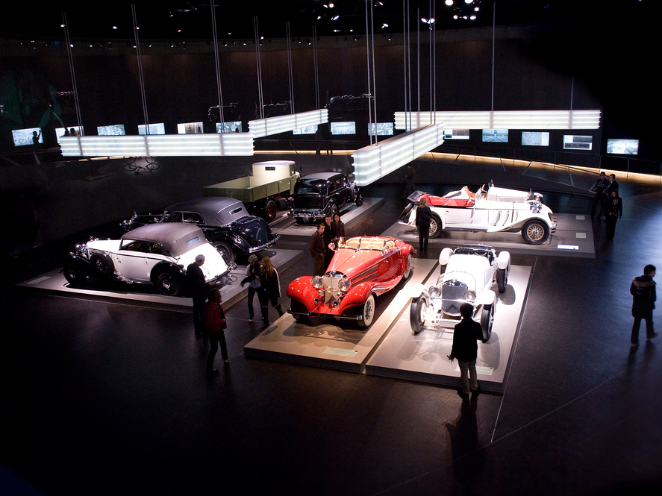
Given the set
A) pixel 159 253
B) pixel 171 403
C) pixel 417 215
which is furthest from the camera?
pixel 417 215

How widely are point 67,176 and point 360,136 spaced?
1316cm

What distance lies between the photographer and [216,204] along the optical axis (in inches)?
543

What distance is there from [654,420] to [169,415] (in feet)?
19.5

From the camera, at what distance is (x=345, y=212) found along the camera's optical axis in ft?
59.5

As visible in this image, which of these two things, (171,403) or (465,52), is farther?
(465,52)

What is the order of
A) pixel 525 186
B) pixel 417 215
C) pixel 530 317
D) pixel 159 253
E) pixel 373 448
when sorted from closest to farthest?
1. pixel 373 448
2. pixel 530 317
3. pixel 159 253
4. pixel 417 215
5. pixel 525 186

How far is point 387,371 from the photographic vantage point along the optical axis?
7610 millimetres

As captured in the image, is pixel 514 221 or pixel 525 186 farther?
pixel 525 186

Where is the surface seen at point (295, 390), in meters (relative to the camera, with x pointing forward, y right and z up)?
(7.37, -0.52, -2.06)

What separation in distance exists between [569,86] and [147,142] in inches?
661

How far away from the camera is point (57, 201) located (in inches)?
630

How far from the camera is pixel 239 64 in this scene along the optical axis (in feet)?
77.3

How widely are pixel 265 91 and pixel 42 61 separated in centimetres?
1011

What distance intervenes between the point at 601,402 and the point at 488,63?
2138cm

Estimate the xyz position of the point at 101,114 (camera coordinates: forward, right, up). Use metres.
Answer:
(19.67, -8.84, 5.14)

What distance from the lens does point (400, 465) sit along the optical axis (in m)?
5.68

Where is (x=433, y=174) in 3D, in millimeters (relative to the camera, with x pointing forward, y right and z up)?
(23144, 4628, 3308)

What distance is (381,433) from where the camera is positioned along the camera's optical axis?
247 inches

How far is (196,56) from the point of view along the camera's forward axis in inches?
904

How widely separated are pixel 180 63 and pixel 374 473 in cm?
2166

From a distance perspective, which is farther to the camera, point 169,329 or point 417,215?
point 417,215

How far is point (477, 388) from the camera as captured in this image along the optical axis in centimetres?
706
